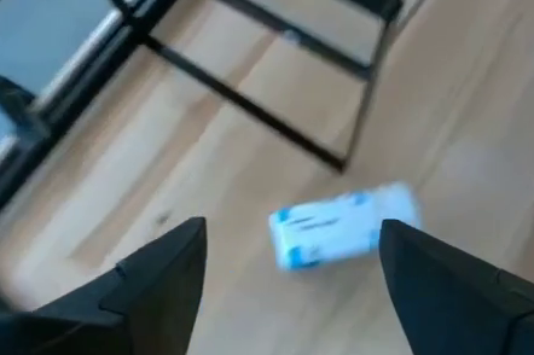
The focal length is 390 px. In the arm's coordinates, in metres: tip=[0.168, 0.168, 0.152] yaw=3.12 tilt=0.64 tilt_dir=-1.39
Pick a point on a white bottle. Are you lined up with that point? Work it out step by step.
White bottle: at (324, 231)
Spot straight below the gripper: (315, 259)
Error right in the picture ≈ 0.006 m
Error up in the picture ≈ 0.015 m
Picture right, in the arm's axes = (cos(yaw), sin(yaw)) = (cos(3.12), sin(3.12)) = (-1.000, 0.022)
Picture up, in the arm's axes = (-sin(yaw), cos(yaw)) = (-0.022, -1.000)
Move = error right × picture right + error up × picture up = 0.006 × (-1.000, 0.022) + 0.015 × (-0.022, -1.000) = (-0.006, -0.015) m
Goal = tip + move = (0.168, 0.168) + (-0.006, -0.015) = (0.162, 0.153) m
Length of the move = √((-0.006)² + (-0.015)²) = 0.016 m
Lined up (within 0.02 m)? 0.016 < 0.02, so yes
